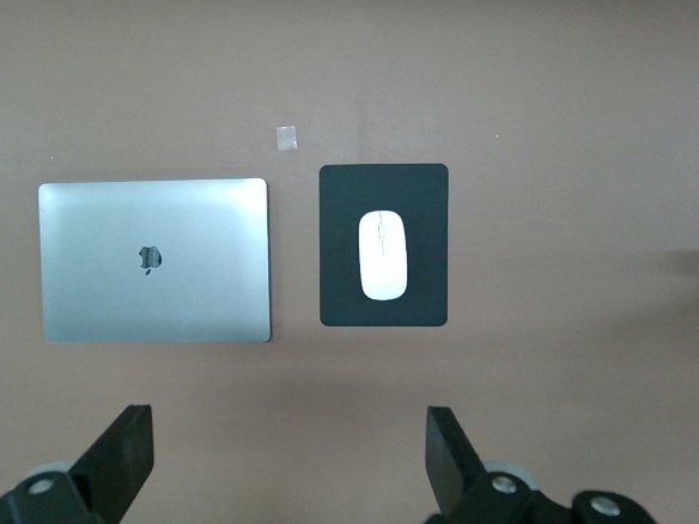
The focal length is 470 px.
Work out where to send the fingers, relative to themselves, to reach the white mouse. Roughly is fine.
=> right: 3 inches; up: 2 inches; forward: 17 inches
